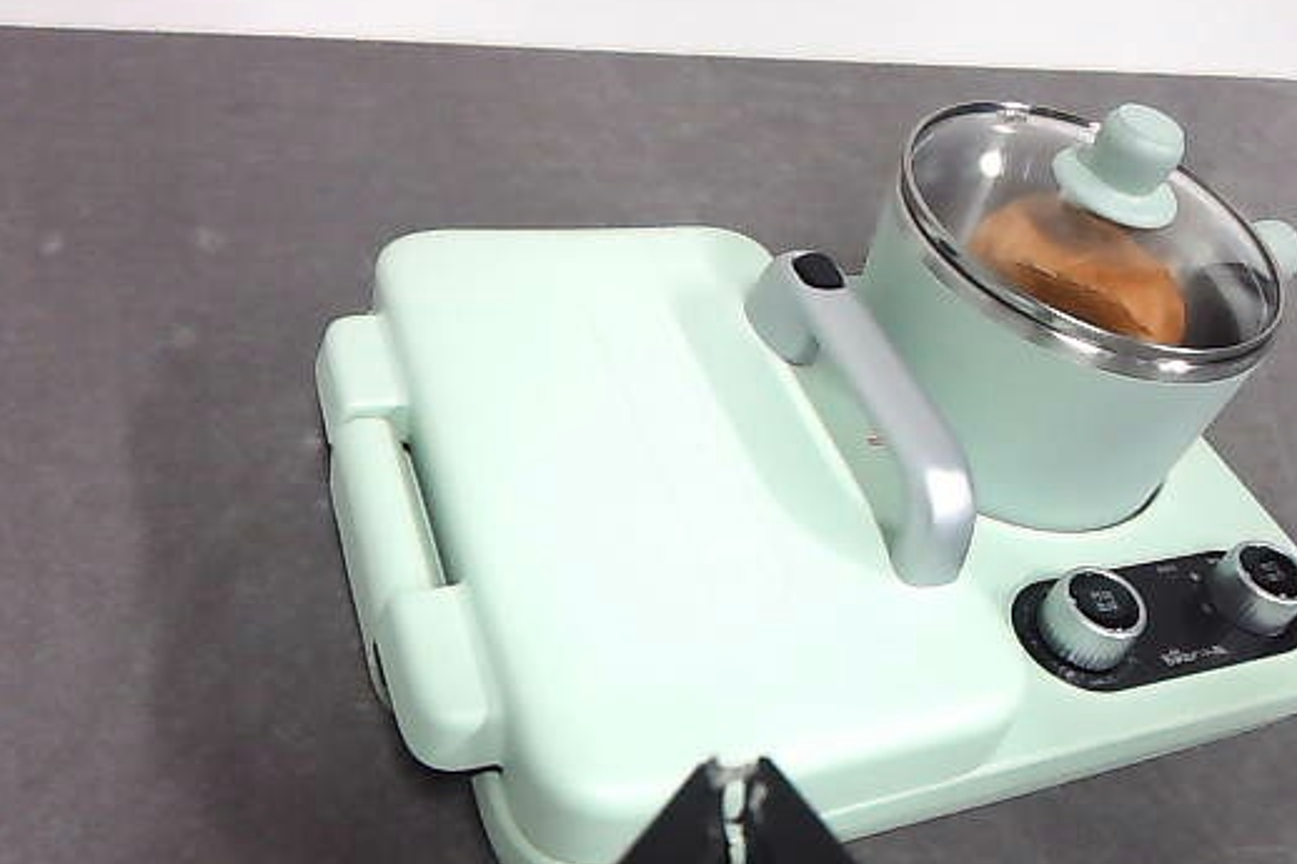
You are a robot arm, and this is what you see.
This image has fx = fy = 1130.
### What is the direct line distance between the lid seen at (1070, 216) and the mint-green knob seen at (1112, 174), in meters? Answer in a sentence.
In the real scene, the lid seen at (1070, 216) and the mint-green knob seen at (1112, 174) are separated by 0.021 m, point to point.

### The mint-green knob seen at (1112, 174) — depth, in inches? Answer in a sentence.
The camera is separated from the mint-green knob seen at (1112, 174) by 16.3 in.

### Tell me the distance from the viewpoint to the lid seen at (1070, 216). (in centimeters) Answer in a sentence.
The distance from the camera to the lid seen at (1070, 216) is 42.8 cm.

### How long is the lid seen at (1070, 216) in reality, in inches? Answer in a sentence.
The overall length of the lid seen at (1070, 216) works out to 6.0 in.

